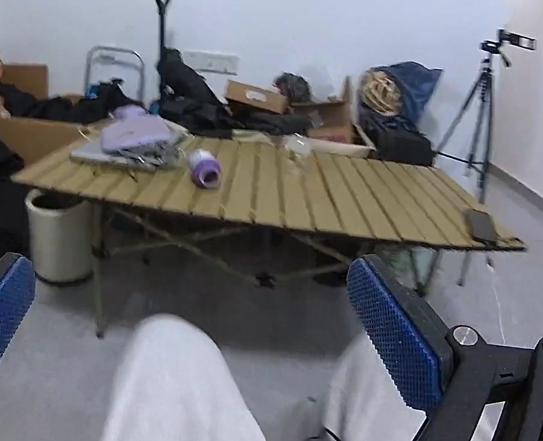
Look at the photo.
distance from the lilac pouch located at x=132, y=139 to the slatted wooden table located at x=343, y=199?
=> About 20.2 inches.
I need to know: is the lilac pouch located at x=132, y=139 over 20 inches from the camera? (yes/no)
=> Yes
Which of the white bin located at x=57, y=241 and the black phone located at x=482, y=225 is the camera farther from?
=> I'd go with the white bin.
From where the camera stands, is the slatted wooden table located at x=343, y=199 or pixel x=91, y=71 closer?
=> The slatted wooden table located at x=343, y=199 is the nearer one.
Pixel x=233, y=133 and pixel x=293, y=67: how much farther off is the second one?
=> 14.6 inches behind.
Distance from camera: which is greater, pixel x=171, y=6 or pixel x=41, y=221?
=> The farther one is pixel x=171, y=6.
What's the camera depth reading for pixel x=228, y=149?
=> It's 40.8 inches away.
